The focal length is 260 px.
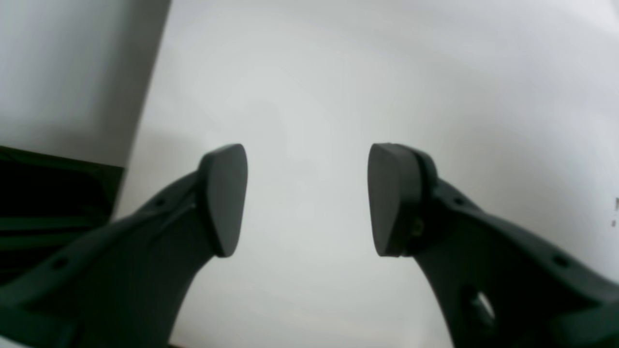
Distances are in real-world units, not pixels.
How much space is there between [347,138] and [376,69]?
6.9 centimetres

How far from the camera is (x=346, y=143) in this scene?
0.237 m

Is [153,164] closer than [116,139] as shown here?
Yes

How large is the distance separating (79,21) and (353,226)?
453mm

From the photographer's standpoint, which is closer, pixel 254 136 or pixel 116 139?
pixel 254 136

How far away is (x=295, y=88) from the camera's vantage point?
254 millimetres

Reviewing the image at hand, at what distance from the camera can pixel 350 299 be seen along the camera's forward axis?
221mm

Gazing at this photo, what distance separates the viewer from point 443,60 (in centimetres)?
23.0

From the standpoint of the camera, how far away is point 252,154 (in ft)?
0.835

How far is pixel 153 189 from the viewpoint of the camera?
268mm

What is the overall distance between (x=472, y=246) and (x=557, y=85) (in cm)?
23.3

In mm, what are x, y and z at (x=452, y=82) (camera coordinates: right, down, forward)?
(119, -81, 226)

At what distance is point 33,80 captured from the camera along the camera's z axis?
338mm

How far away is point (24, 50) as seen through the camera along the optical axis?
32.4 cm

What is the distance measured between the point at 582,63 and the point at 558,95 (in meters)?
0.034

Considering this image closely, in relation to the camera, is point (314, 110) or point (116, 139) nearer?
point (314, 110)

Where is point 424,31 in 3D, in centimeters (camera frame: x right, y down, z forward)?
(9.9, -13.1, 23.6)

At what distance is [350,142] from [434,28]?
0.417 feet

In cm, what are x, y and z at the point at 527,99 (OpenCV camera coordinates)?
(17.4, -6.3, 21.3)

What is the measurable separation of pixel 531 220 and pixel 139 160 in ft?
1.197

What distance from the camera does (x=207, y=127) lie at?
0.269 metres
